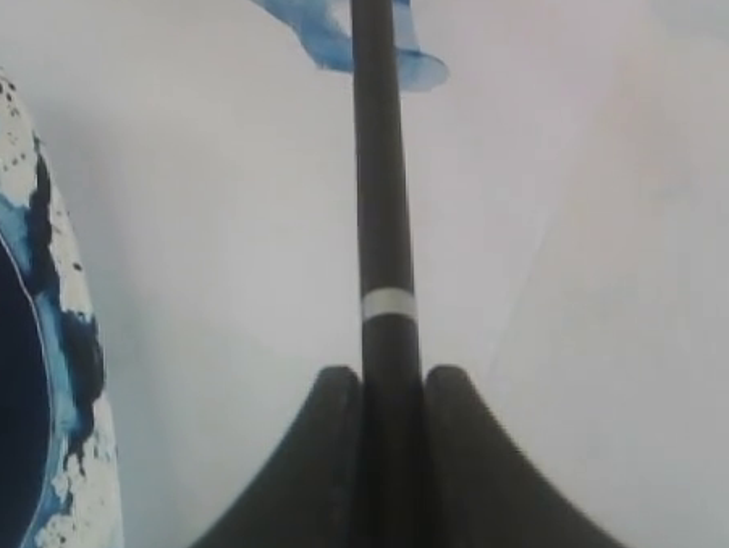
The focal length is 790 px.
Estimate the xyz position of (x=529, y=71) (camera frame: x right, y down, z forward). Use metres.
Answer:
(0.065, -0.079, 0.307)

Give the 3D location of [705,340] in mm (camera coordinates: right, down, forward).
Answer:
(125, 24, 293)

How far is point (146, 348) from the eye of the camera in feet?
0.938

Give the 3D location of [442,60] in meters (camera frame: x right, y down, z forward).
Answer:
(0.030, -0.084, 0.307)

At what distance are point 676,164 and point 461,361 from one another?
0.113 metres

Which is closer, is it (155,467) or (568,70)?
(155,467)

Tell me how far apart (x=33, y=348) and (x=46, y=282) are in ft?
0.074

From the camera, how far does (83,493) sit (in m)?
0.264

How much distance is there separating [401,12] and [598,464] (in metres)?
0.185

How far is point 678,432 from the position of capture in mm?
288

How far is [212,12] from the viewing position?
12.07 inches

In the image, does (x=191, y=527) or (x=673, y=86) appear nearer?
(x=191, y=527)

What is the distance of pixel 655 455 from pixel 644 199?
93 millimetres

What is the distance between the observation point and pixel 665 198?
0.301m

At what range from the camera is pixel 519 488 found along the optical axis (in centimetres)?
8.4

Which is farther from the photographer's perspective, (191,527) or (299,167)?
(299,167)

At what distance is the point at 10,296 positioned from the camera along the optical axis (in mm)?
278

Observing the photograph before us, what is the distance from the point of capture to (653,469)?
0.286m

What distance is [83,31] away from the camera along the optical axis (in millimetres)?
303

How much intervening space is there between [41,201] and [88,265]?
0.029 metres

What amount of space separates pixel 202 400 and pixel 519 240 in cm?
12.8
